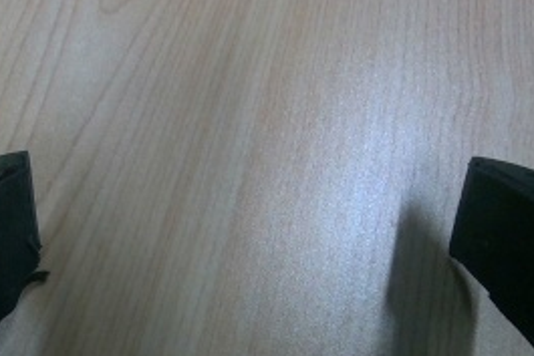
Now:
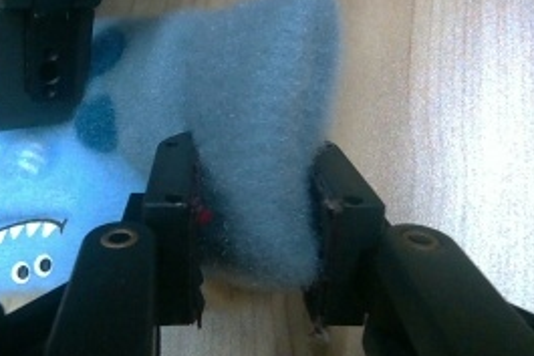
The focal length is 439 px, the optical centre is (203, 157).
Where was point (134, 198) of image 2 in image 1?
on the gripper
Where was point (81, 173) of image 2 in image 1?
out of view
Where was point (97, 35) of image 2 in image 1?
out of view
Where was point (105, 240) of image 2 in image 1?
on the gripper
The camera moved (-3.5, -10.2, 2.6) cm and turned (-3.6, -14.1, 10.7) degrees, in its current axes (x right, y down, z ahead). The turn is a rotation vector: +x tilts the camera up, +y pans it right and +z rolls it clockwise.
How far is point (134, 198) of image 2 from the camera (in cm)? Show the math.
Same point in image 1: it moves with the camera, so can't triangulate
Depth by eye ~ 8.7 cm
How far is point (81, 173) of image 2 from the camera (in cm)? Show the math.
Same point in image 1: out of view, so can't triangulate
Depth by eye ~ 10.2 cm
